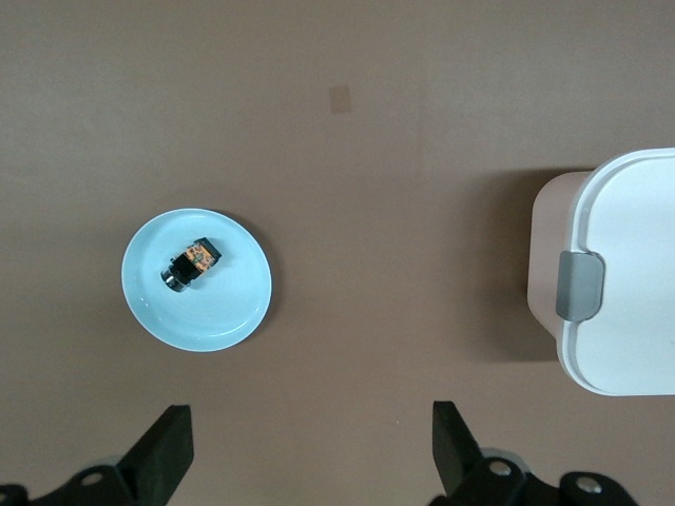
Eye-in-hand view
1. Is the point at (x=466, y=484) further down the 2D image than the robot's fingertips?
yes
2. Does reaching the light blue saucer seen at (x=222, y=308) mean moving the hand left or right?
left
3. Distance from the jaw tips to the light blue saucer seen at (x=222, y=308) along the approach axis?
36.5 centimeters
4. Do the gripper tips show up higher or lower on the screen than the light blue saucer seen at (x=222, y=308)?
lower
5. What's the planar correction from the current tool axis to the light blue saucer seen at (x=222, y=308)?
left: 14.5 centimeters; down: 3.6 centimeters
